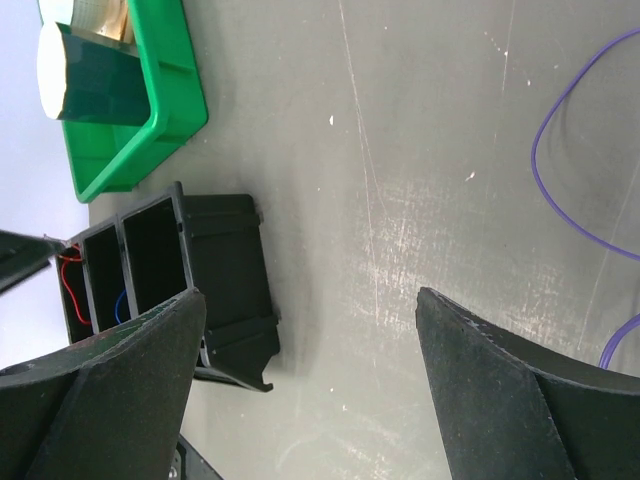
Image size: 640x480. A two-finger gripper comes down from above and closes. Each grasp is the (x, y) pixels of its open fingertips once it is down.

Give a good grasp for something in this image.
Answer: [[520, 199], [577, 175]]

